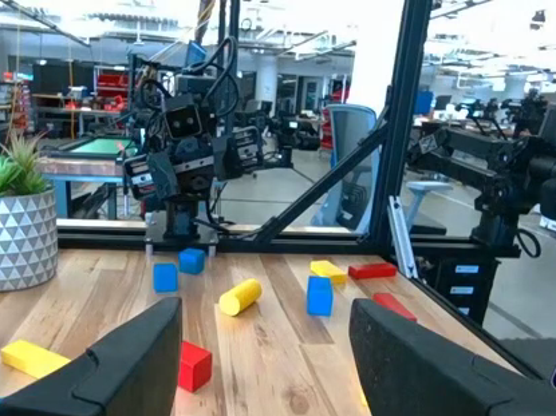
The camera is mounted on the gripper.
### Per the end effector's camera, does it need to go up or down to point at the red block at (194, 368)?
[A] down
[B] up
[A] down

### What's the horizontal offset of the red block at (194, 368) from the tool tip in this view?
[A] left 47 mm
[B] right 47 mm
[A] left 47 mm

### The red block at (194, 368) — depth?
[A] 394 mm
[B] 1358 mm
[C] 595 mm
[D] 899 mm
[A] 394 mm

